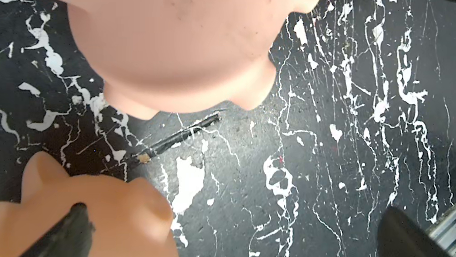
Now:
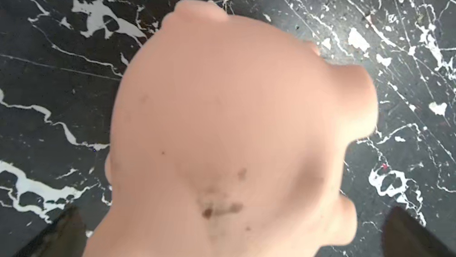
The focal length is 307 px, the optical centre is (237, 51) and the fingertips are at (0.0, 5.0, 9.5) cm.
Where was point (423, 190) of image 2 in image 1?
[301, 205]
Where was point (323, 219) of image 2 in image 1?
[253, 43]
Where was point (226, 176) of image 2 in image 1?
out of view
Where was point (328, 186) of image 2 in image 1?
[271, 10]
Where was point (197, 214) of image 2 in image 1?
out of view
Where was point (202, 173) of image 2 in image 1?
out of view
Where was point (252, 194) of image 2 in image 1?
out of view
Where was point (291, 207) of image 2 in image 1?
out of view
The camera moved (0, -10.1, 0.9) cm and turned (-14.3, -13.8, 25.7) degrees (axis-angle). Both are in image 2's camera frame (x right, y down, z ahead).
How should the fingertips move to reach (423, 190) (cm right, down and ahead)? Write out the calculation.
Same point in image 1: (301, 205)
Lens distortion: small
With the camera's turn undone = (301, 205) rotated by (14.3, 13.8, -25.7) degrees = (421, 72)
Parallax in y = 72 - 190 = -118 px
Pixels from centre = 72 - 51 = 21 px
Depth = (focal length * move down - pixels from centre * move ahead) / parallax = (307 * (-10.1) - 21 * 0.9) / (-118) = (-3100.7 - 18.9) / (-118) = -3119.6 / (-118) = 26.4 cm
Right of the camera ≈ 16.1 cm
Down from the camera ≈ 11.2 cm
From the fingertips = (right, down, depth) - fingertips = (16.1, 11.2, 26.4) - (0.0, 5.0, 9.5) = (16.1, 6.2, 16.9) cm
Would the fingertips close on that exact spot? no
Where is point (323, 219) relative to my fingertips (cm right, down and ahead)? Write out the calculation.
Same point in image 1: (253, 43)
Lens distortion: small
With the camera's turn undone = (253, 43) rotated by (14.3, 13.8, -25.7) degrees = (306, -60)
Parallax in y = -60 - 219 = -279 px
Pixels from centre = -60 - 51 = -111 px
Depth = (focal length * move down - pixels from centre * move ahead) / parallax = (307 * (-10.1) - (-111) * 0.9) / (-279) = (-3100.7 - (-99.9)) / (-279) = -3000.8 / (-279) = 10.8 cm
Right of the camera ≈ 3.0 cm
Down from the camera ≈ 5.5 cm
From the fingertips = (right, down, depth) - fingertips = (3.0, 5.5, 10.8) - (0.0, 5.0, 9.5) = (3.0, 0.5, 1.3) cm
Would the fingertips close on that exact spot? maybe
